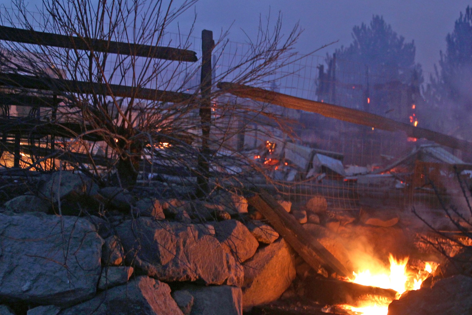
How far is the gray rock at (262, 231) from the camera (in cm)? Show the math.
Endpoints: (250, 220), (273, 242)
True span ≈ 31.1 cm
Apparent span = √((273 - 250)² + (242 - 220)²) = 32 px
Focal length ≈ 420 px
Distance from the camera = focal length · true span / apparent span = 420 · 31.1 / 32 = 408.2 cm
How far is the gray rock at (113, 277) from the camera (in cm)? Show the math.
Endpoints: (98, 288), (133, 267)
True span ≈ 26.4 cm
Apparent span = √((133 - 98)² + (288 - 267)²) = 41 px
Distance from the camera = focal length · true span / apparent span = 420 · 26.4 / 41 = 270.4 cm
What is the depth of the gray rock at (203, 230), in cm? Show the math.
Endpoints: (195, 228), (214, 229)
True span ≈ 16.1 cm
Apparent span = √((214 - 195)² + (229 - 228)²) = 19 px
Distance from the camera = focal length · true span / apparent span = 420 · 16.1 / 19 = 355.9 cm
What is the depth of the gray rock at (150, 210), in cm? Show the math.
Endpoints: (136, 209), (163, 209)
True span ≈ 21.3 cm
Apparent span = 163 - 136 = 27 px
Distance from the camera = focal length · true span / apparent span = 420 · 21.3 / 27 = 331.3 cm
